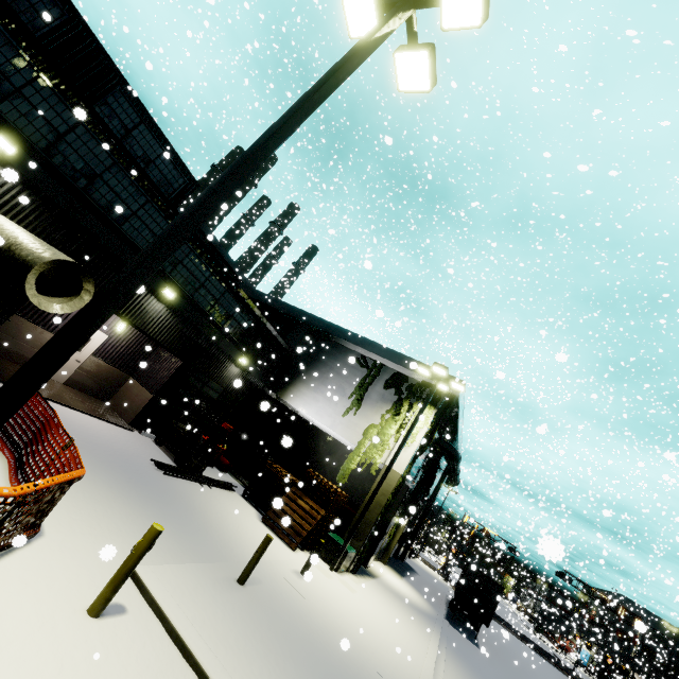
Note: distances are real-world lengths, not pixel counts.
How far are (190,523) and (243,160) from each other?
9.87 m

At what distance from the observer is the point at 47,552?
534 centimetres

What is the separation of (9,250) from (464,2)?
9.06 meters

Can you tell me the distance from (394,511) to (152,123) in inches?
880

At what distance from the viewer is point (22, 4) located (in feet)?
33.4

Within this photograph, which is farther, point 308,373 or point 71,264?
point 308,373

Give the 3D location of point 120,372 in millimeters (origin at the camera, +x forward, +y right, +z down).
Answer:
(15516, -10012, 1527)

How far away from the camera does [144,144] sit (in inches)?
550

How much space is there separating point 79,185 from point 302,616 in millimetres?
13818

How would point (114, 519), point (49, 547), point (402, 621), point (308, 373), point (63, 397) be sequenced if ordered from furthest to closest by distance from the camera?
point (308, 373)
point (402, 621)
point (63, 397)
point (114, 519)
point (49, 547)

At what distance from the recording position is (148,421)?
589 inches

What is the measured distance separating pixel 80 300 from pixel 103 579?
16.6 feet

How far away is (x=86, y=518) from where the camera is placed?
6809 mm

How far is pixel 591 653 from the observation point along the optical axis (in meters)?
67.9

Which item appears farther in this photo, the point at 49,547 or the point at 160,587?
the point at 160,587

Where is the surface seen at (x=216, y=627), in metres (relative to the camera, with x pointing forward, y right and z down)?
(6.07, -2.19, 5.15)

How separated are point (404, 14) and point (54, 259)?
7.22 metres

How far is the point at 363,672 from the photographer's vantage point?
8008 mm

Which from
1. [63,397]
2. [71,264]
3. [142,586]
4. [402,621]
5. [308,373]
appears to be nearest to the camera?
[142,586]

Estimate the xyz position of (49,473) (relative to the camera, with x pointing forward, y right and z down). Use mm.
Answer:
(6023, -5148, 2381)

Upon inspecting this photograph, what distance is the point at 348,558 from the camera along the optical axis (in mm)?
14734

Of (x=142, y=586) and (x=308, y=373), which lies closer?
(x=142, y=586)

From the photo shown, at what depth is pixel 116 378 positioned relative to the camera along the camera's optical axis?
50.7 ft
